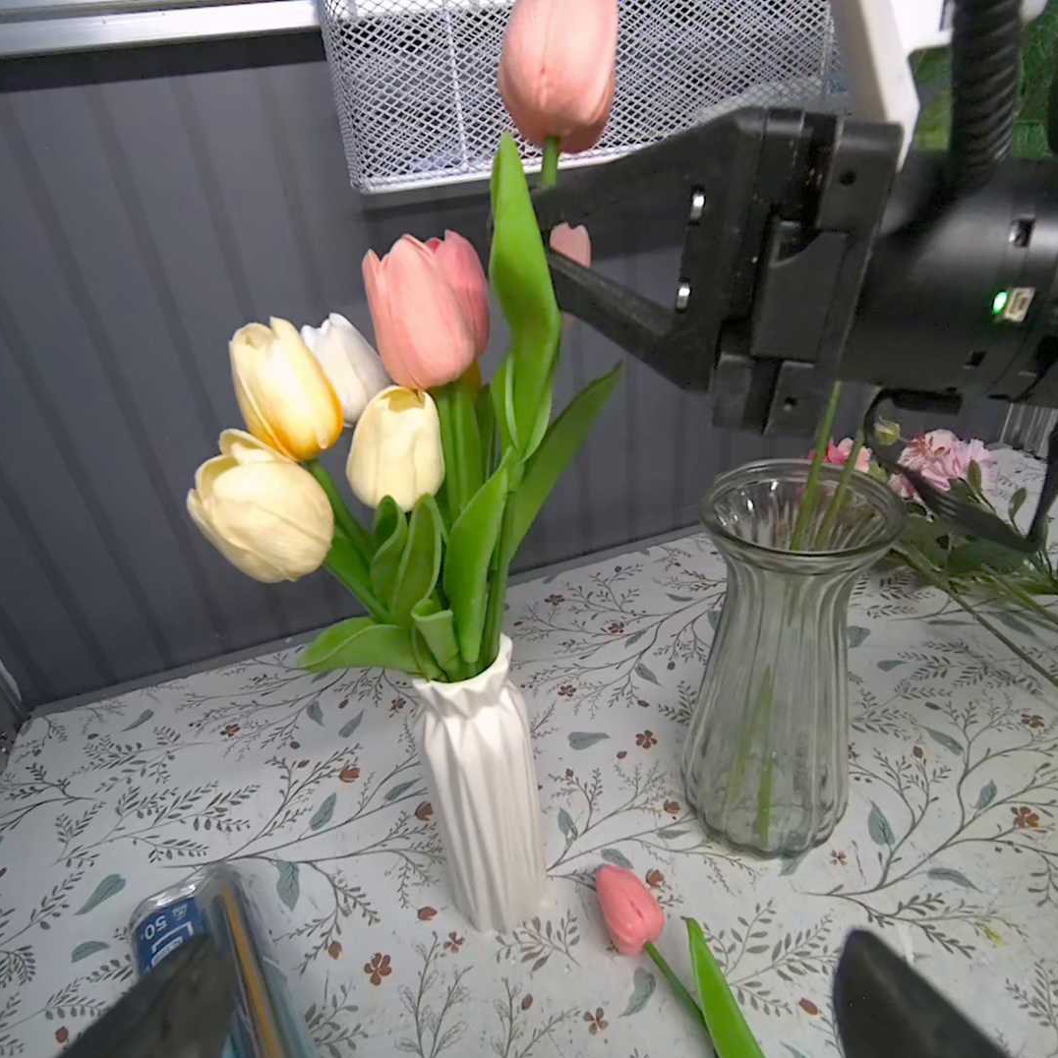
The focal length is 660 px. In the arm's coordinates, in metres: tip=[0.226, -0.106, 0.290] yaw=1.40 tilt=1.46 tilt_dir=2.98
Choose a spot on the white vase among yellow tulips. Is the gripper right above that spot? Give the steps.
White vase among yellow tulips: at (485, 807)
Where the gripper would land: below the image
Gap right in the image ≈ -0.040 m
Gap up in the image ≈ 0.174 m
Image right, in the arm's axes = (cos(yaw), sin(yaw)) = (cos(1.40), sin(1.40)) = (0.170, 0.985)
Image up, in the arm's axes = (-sin(yaw), cos(yaw)) = (-0.985, 0.170)
Move = gap right × image right + gap up × image up = -0.040 × (0.170, 0.985) + 0.174 × (-0.985, 0.170) = (-0.178, -0.010) m
New position = tip + move = (0.226, -0.106) + (-0.178, -0.010) = (0.048, -0.116) m
Length of the move = √((-0.178)² + (-0.010)²) = 0.178 m
Lined up (within 0.02 m)? 0.178 ≥ 0.02, so no
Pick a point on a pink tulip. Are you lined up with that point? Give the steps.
Pink tulip: at (557, 72)
Where the gripper would land: below the image
Gap right in the image ≈ 0.021 m
Gap up in the image ≈ 0.173 m
Image right, in the arm's axes = (cos(yaw), sin(yaw)) = (cos(1.40), sin(1.40)) = (0.170, 0.985)
Image up, in the arm's axes = (-sin(yaw), cos(yaw)) = (-0.985, 0.170)
Move = gap right × image right + gap up × image up = 0.021 × (0.170, 0.985) + 0.173 × (-0.985, 0.170) = (-0.167, 0.050) m
New position = tip + move = (0.226, -0.106) + (-0.167, 0.050) = (0.059, -0.056) m
Length of the move = √((-0.167)² + 0.050²) = 0.174 m
Lined up (within 0.02 m)? 0.174 ≥ 0.02, so no
